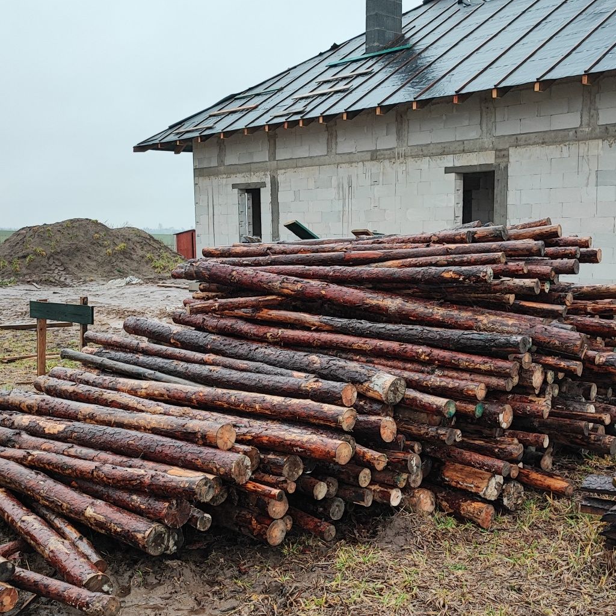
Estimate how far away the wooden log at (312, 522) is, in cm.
541.4
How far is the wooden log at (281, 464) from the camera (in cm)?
509.4
